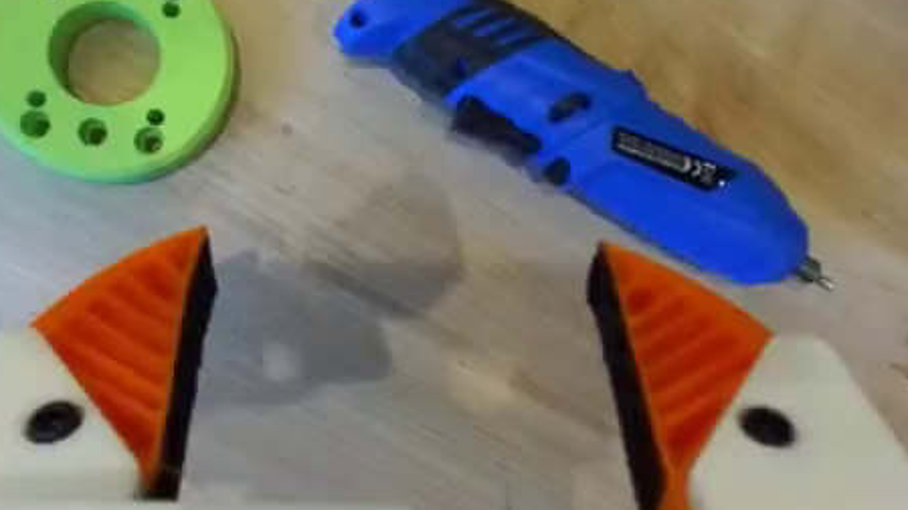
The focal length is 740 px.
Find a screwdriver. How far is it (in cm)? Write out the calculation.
Position in the image: (538, 100)
Edge pixels: (564, 189), (632, 74)
Span in pixels = √((632 − 564)² + (189 − 74)²) = 134 px
True span ≈ 5.0 cm
Depth = focal length × true span / span in pixels = 740 × 5.0 / 134 = 27.6 cm
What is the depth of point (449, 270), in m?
0.303
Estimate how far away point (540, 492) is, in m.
0.304
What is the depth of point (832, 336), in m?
0.334
